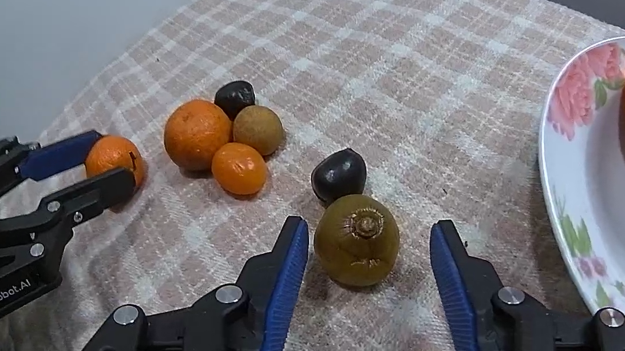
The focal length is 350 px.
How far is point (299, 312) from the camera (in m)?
0.124
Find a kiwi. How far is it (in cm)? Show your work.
Pixel: (358, 240)
Opposite edges: (319, 222), (395, 260)
Apparent span = sqrt((395 - 319)**2 + (260 - 222)**2) = 85 px
True span ~ 3.0 cm
Depth = focal length * true span / apparent span = 350 * 3.0 / 85 = 12.4 cm
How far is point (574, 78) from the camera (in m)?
0.138
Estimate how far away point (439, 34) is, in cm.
21.9
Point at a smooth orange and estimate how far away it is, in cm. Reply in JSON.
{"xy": [240, 171], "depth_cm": 15.6}
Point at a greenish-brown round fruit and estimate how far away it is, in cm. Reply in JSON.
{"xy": [256, 127], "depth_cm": 17.1}
